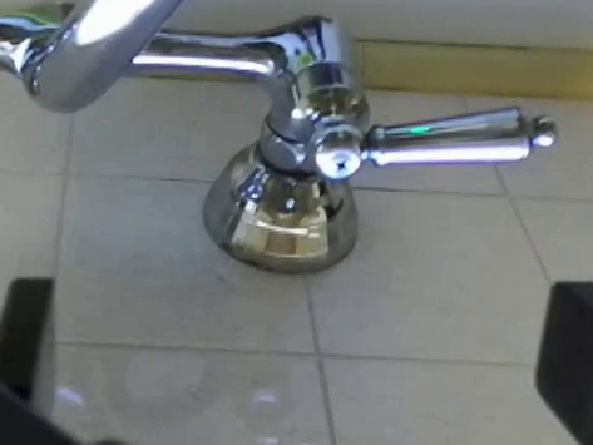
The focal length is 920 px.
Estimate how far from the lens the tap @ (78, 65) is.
Approx. 30.8 centimeters
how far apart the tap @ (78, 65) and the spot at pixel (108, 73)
Approx. 1.1 centimeters
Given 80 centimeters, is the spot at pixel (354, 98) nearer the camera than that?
Yes
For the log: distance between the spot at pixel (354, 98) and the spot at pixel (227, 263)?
Approx. 10.1 centimeters
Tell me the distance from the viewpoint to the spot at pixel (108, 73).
Approx. 31.4 centimeters
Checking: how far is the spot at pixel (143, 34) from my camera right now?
Approx. 29.8 centimeters
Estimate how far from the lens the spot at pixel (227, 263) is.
Approx. 40.8 centimeters
